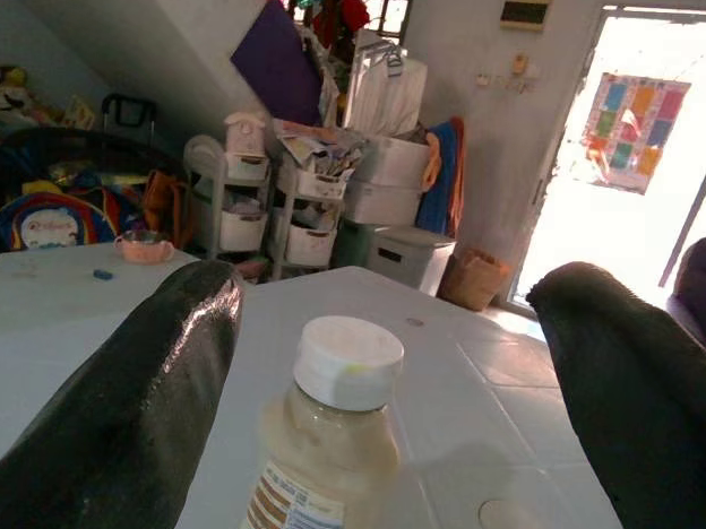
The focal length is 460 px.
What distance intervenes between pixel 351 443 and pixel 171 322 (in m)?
0.12

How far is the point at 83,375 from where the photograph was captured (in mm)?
63

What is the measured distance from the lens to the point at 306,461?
17.2cm

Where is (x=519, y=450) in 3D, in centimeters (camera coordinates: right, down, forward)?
(13.7, 15.3, 37.5)

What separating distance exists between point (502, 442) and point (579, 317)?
33.8cm

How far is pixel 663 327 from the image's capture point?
0.236 feet

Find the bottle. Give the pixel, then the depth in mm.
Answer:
(334, 448), 171 mm

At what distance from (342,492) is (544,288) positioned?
0.12 metres

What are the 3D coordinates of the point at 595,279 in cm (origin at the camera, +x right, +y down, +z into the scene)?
(4.6, 0.3, 8.7)

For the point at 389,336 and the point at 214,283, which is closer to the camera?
the point at 214,283

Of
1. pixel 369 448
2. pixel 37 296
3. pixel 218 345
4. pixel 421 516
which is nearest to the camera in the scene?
pixel 218 345

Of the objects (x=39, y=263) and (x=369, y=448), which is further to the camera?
(x=39, y=263)

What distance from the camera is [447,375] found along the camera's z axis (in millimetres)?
486

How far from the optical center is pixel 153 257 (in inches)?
46.28

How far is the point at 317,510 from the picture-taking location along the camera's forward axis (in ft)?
0.57

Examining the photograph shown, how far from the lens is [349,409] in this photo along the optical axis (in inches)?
6.66

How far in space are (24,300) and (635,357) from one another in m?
1.07

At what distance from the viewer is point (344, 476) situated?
0.565 feet
